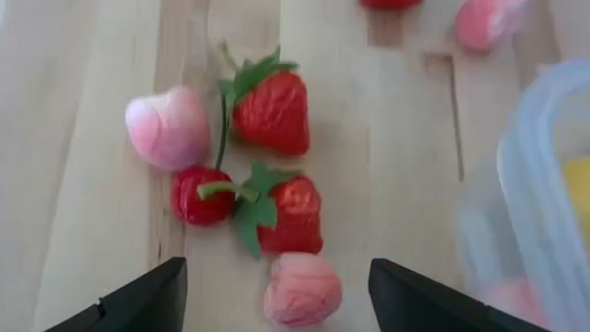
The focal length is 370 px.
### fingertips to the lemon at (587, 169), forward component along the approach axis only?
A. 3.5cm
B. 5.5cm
A. 3.5cm

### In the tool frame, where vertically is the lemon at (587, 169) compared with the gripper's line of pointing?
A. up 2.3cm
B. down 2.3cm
A. up 2.3cm

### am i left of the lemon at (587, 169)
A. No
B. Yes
B. Yes

